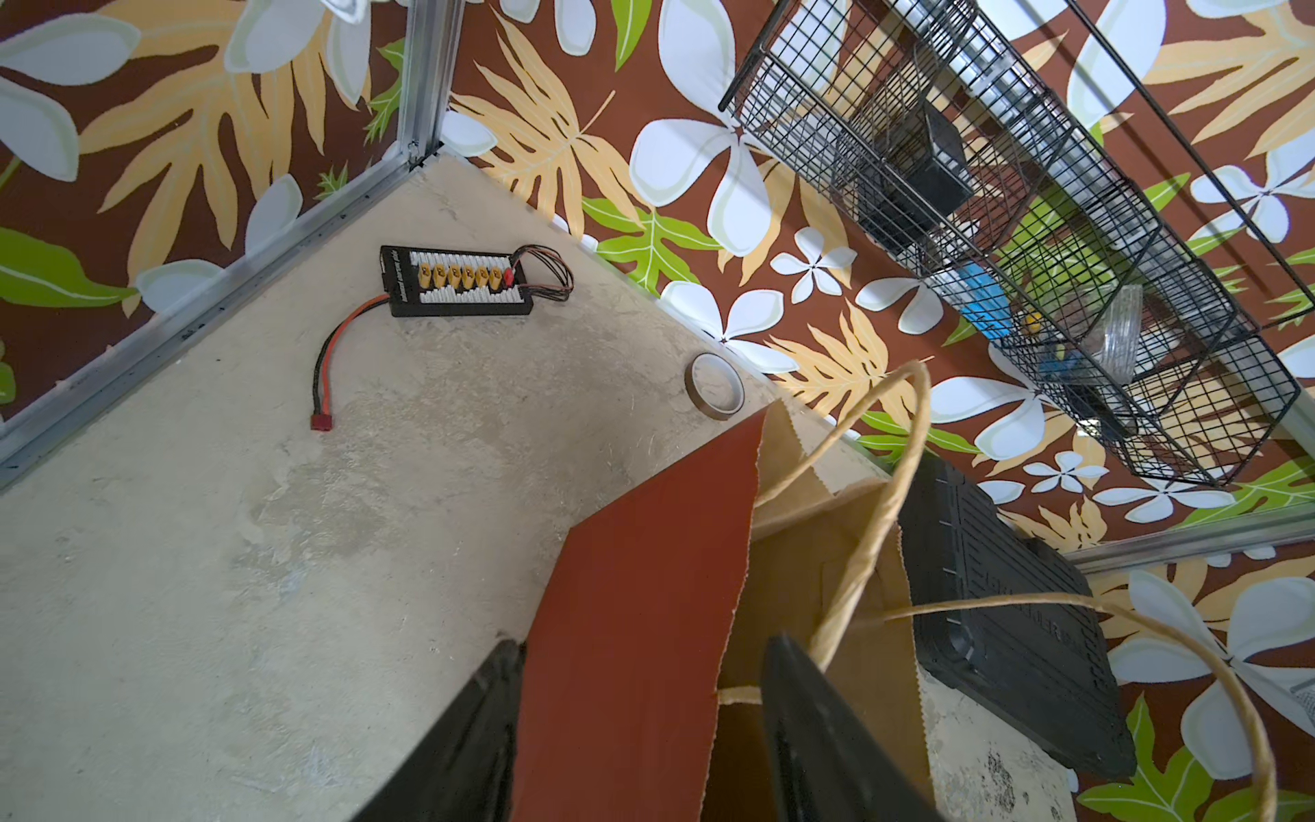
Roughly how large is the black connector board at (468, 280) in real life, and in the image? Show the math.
Physical span ≈ 13.7 cm
Edges: (383, 280), (525, 280)
Span in the image = 525 − 383 = 142 px
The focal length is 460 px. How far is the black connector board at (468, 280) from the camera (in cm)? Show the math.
Distance = focal length × physical span ÷ span in the image = 460 × 13.7 ÷ 142 = 44.4 cm
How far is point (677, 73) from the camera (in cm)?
47.1
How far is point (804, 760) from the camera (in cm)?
7.5
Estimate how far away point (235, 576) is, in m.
0.305
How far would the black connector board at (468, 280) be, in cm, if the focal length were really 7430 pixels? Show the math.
Distance = focal length × physical span ÷ span in the image = 7430 × 13.7 ÷ 142 = 716.8 cm
